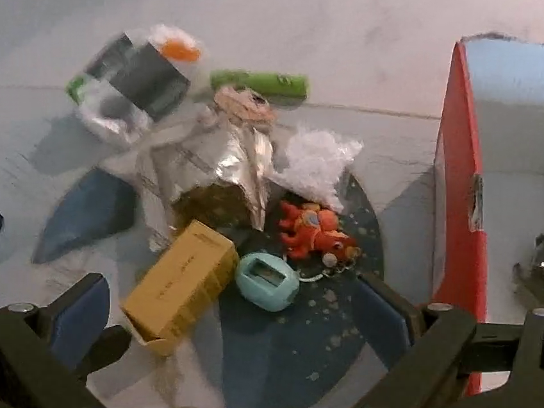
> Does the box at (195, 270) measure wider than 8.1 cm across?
No.
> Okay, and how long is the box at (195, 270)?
It's 7.6 cm long.
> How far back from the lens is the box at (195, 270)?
25.5 cm, roughly.
